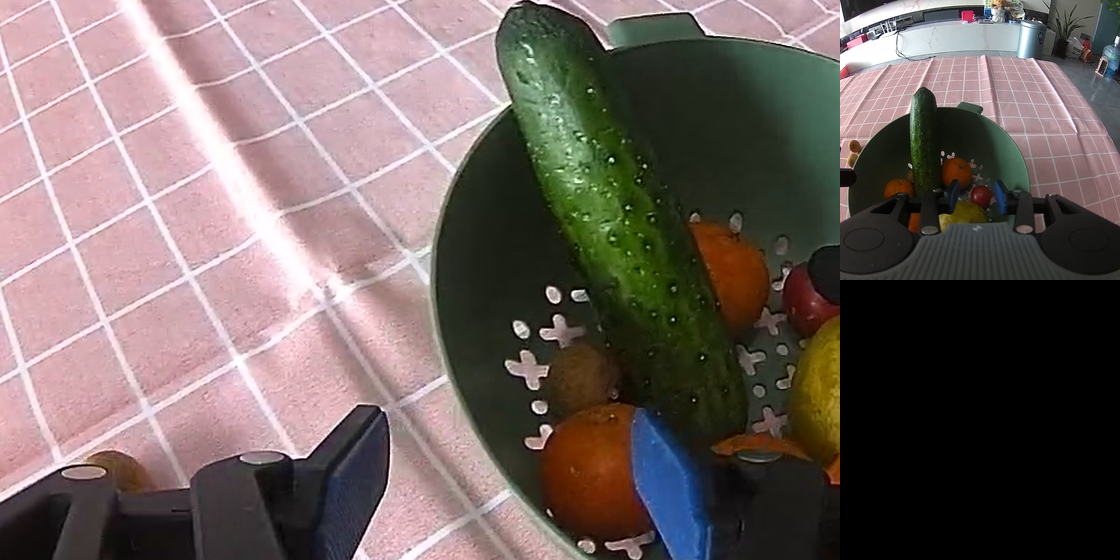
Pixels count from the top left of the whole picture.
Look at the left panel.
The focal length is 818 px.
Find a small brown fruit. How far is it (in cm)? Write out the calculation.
Location: (582, 376)
Edges: (545, 387), (612, 364)
Span in pixels = √((612 - 545)² + (387 - 364)²) = 71 px
Actual span ≈ 2.3 cm
Depth = focal length × actual span / span in pixels = 818 × 2.3 / 71 = 26.5 cm
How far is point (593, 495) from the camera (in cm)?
22.3
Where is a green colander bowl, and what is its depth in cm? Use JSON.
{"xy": [835, 111], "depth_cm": 27.7}
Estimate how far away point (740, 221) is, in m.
0.32
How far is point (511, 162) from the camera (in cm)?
24.8
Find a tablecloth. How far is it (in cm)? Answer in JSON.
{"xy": [122, 177], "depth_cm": 33.2}
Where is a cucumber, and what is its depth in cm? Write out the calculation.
Location: (616, 221)
Edges: (569, 246), (676, 200)
Span in pixels = √((676 - 569)² + (246 - 200)²) = 116 px
Actual span ≈ 3.4 cm
Depth = focal length × actual span / span in pixels = 818 × 3.4 / 116 = 24.0 cm
